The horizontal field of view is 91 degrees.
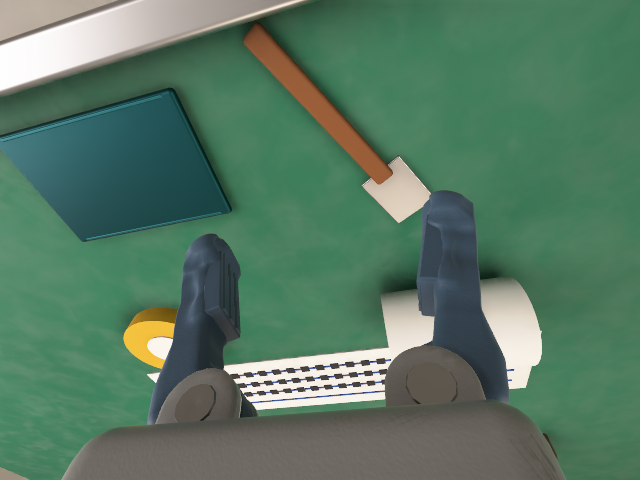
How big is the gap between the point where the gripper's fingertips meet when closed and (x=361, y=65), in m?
0.178

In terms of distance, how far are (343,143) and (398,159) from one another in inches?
2.07

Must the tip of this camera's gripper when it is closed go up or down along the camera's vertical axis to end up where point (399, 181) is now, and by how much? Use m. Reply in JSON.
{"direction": "up", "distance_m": 0.053}

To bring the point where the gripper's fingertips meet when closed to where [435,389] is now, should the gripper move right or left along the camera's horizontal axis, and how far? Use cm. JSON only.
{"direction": "right", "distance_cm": 2.0}

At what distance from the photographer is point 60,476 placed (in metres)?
0.874

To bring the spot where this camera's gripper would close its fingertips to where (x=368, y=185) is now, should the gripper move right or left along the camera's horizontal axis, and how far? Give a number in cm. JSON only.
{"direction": "right", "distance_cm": 4.4}

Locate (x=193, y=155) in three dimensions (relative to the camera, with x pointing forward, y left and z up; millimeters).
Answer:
(279, 112, 75)

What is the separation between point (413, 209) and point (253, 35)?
7.92 inches

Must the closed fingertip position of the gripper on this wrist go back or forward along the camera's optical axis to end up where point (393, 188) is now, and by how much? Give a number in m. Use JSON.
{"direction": "forward", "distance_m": 0.175}

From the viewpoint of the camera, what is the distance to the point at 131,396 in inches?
22.63

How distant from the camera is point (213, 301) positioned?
0.314ft

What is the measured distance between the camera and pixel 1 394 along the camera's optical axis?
0.587 metres

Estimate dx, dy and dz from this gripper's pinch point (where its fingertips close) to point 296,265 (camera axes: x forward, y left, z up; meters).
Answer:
(0.243, 0.029, -0.031)

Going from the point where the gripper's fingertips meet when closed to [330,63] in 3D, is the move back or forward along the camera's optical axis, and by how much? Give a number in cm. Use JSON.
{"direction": "forward", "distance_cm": 11.6}

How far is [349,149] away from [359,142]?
0.034ft

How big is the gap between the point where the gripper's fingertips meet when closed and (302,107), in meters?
0.174

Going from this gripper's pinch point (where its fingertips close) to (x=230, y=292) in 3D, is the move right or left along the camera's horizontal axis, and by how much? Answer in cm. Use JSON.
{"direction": "left", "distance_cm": 3.2}

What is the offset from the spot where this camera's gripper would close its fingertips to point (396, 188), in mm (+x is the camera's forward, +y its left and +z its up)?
(175, -71, 47)

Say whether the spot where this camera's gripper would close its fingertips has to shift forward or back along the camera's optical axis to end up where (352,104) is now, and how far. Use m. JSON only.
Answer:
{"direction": "forward", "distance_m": 0.133}

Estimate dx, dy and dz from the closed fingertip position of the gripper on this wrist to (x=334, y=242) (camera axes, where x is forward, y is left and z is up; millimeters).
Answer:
(220, -14, -5)
